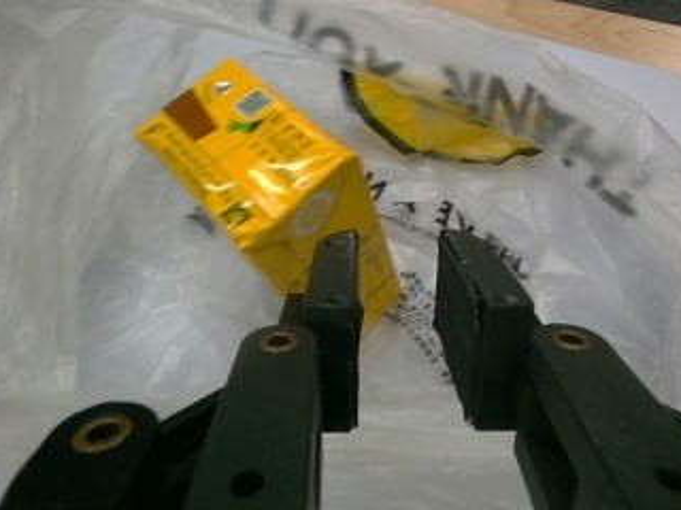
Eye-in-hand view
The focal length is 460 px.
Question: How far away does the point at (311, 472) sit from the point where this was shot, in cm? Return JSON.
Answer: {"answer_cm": 5.1}

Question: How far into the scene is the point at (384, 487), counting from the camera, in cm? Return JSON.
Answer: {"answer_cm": 17.9}

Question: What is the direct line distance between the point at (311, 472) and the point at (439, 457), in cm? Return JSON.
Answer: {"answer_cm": 14.3}

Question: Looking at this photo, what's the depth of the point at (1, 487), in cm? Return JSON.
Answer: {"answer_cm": 22.0}

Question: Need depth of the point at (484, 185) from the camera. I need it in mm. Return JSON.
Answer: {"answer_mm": 230}

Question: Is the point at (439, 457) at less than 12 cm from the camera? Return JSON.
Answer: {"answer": false}

